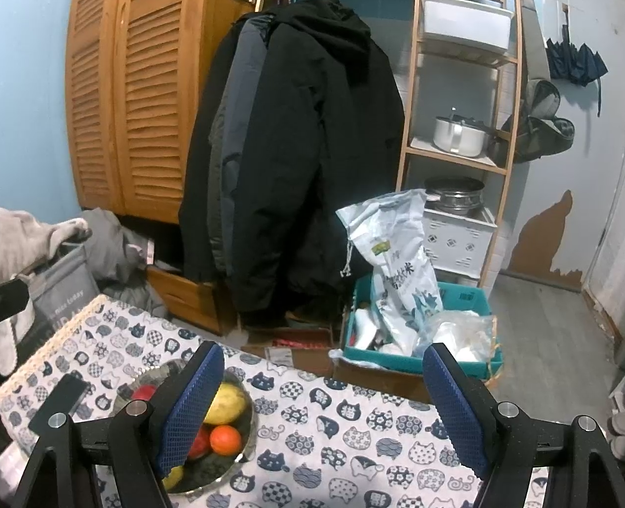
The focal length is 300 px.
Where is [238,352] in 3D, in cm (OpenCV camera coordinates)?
(-13.7, 17.8, 52.8)

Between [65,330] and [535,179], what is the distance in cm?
195.2

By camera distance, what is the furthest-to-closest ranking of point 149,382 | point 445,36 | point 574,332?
point 574,332 → point 445,36 → point 149,382

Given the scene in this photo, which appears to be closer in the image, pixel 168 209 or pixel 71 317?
pixel 71 317

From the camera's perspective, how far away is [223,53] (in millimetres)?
612

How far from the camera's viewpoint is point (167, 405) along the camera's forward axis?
72 mm

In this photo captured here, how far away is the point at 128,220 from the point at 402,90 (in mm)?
1122

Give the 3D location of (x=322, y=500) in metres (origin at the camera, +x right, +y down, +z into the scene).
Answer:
(0.009, 0.322, 0.304)

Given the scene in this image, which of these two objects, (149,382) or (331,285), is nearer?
(149,382)

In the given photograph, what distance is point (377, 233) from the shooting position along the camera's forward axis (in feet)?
1.95

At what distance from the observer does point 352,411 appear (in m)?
0.43

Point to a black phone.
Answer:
[58,402]

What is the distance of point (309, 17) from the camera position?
533mm

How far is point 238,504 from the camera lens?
0.28 metres

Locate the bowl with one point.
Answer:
[238,457]

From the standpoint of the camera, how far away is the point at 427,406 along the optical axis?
0.42 m

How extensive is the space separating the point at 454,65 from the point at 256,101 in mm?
704

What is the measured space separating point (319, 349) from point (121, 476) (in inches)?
32.05

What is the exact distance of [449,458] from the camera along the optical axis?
34.9 centimetres
